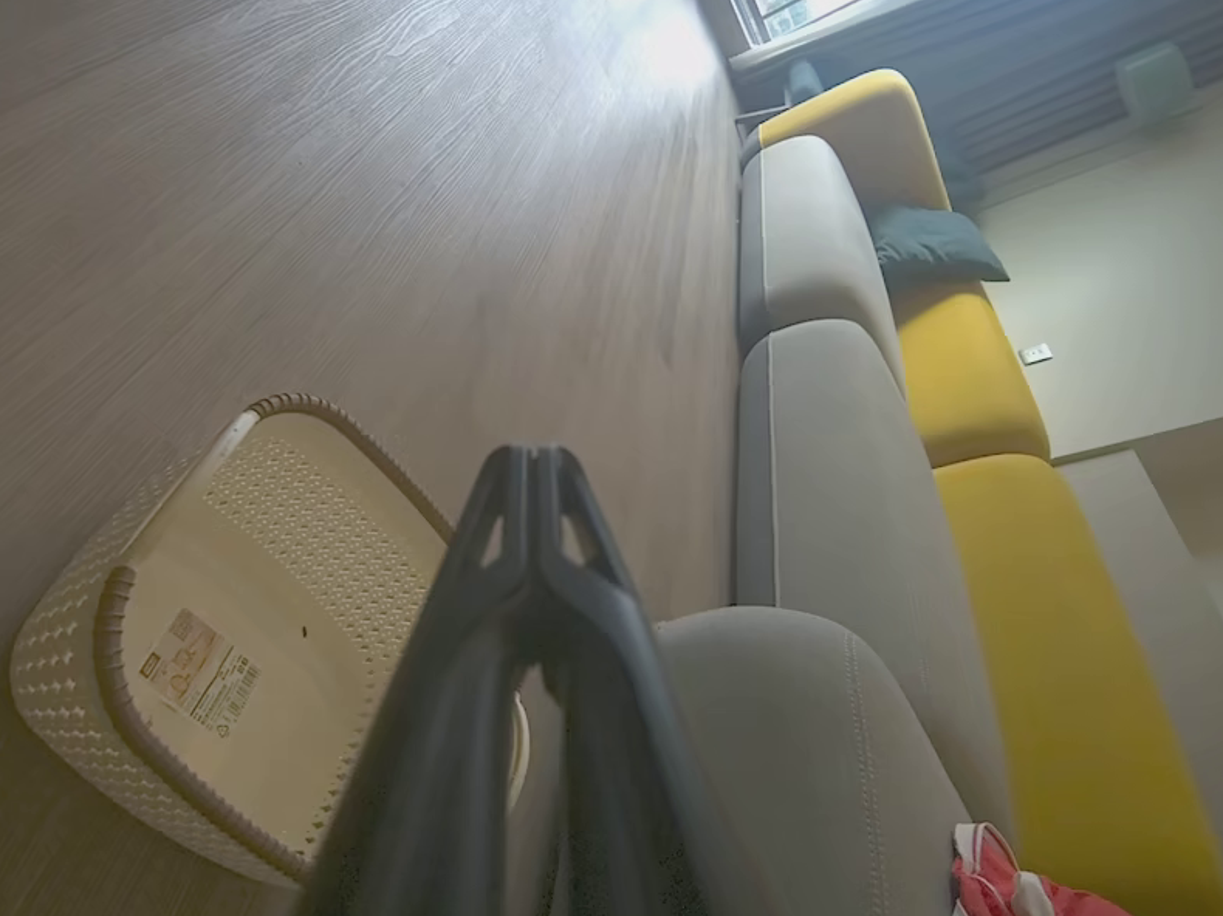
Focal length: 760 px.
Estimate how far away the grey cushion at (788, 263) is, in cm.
210.5
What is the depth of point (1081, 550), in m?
1.712
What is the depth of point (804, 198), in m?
2.348
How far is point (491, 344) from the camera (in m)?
0.998
